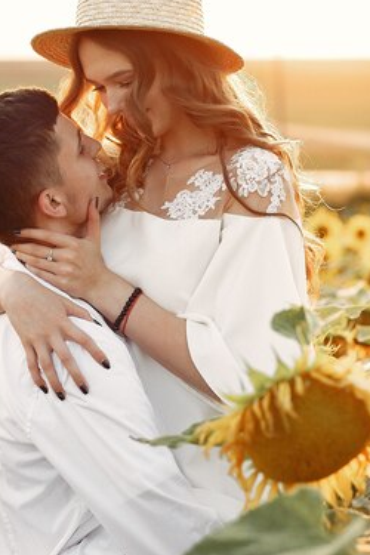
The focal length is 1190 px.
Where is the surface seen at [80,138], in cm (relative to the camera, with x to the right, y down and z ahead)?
(-21, -28, 243)

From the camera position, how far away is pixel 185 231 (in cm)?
249

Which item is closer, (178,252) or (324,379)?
(324,379)

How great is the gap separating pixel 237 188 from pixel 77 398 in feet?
2.23

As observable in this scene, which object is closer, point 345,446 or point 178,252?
point 345,446

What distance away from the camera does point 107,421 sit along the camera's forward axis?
1.97 metres

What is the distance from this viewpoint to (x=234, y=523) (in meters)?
1.15

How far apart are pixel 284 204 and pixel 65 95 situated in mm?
668

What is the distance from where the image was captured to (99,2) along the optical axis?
2615 millimetres

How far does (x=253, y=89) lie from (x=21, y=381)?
1.16 metres

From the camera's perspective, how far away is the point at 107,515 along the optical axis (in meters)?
1.92

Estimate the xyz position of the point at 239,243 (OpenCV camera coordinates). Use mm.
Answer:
(107, -67, 2368)

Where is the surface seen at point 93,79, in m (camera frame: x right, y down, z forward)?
(-0.20, -0.44, 2.67)

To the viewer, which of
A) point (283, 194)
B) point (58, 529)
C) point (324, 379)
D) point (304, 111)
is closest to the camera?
point (324, 379)

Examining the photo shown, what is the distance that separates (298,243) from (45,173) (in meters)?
0.53

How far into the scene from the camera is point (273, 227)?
93.9 inches

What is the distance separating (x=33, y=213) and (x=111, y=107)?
343 mm

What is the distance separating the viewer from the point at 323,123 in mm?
19309

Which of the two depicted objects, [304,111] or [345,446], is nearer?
[345,446]

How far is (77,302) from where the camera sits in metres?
2.27

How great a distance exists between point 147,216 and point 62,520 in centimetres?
80

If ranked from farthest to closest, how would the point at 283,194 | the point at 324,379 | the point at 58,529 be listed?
the point at 283,194 → the point at 58,529 → the point at 324,379

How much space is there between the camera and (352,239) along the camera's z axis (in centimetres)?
570
